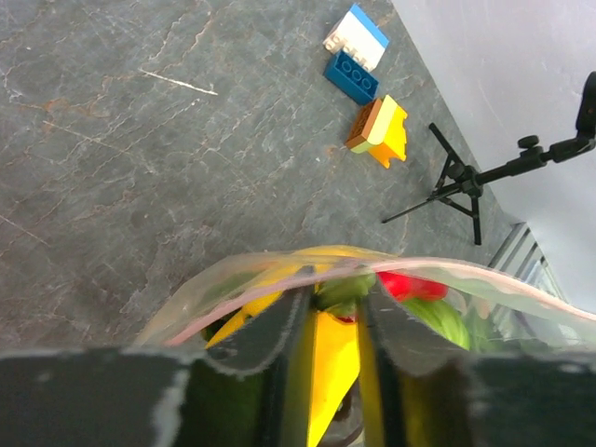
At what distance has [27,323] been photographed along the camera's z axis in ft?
0.940

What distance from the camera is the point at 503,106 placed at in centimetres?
57.9

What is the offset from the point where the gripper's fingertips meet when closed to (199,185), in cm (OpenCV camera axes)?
(-10.0, -5.2, 22.0)

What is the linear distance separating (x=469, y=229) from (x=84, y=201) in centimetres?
47.9

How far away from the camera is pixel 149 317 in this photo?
32.5 centimetres

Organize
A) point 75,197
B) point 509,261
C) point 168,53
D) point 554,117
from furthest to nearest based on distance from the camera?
point 509,261 → point 554,117 → point 168,53 → point 75,197

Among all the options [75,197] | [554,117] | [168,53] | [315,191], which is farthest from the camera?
[554,117]

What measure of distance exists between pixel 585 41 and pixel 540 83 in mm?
72

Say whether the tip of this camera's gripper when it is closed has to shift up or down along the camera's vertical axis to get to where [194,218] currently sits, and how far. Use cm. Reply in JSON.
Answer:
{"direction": "up", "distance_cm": 2.3}

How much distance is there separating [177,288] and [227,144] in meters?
0.141

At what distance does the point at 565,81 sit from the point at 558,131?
0.235 feet

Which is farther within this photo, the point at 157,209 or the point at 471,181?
the point at 471,181

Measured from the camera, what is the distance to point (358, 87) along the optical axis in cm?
47.0

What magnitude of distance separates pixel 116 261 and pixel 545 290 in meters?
0.653

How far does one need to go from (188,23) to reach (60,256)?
0.794 ft

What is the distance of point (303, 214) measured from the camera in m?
0.419

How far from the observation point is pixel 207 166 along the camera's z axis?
37.6 centimetres

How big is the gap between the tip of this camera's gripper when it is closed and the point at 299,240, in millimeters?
262

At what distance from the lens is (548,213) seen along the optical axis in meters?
0.616

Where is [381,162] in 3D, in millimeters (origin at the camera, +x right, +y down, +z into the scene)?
(104, -76, 493)

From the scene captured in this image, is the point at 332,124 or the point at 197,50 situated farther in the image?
the point at 332,124

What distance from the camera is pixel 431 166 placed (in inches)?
21.54

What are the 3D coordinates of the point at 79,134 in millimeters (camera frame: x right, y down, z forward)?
(-166, -68, 327)

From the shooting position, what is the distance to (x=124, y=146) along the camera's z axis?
34.3cm

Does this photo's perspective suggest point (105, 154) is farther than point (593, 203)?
No

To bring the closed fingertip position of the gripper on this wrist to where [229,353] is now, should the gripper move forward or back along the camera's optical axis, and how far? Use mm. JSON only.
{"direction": "back", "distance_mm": 74}

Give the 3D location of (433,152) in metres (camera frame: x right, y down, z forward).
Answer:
(0.194, -0.102, 0.558)
